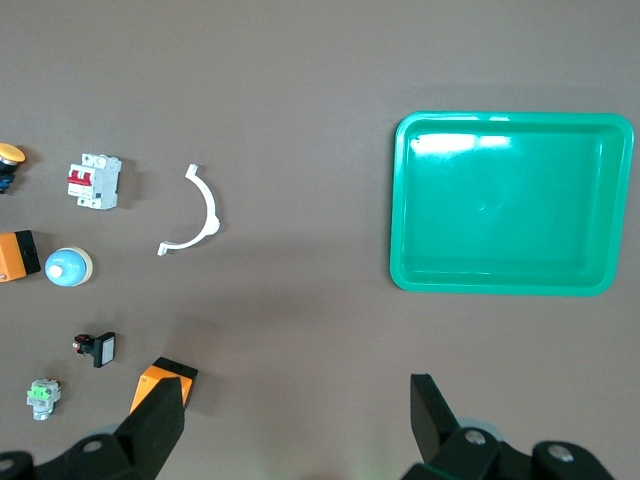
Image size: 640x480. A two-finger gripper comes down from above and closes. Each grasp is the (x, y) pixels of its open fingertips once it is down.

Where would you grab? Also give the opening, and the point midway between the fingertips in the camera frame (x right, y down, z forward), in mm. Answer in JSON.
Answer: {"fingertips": [[84, 151], [95, 211]], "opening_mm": 90, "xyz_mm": [-346, -89, 572]}

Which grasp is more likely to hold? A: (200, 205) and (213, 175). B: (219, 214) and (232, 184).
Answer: A

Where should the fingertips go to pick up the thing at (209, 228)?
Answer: [[202, 220], [225, 230]]

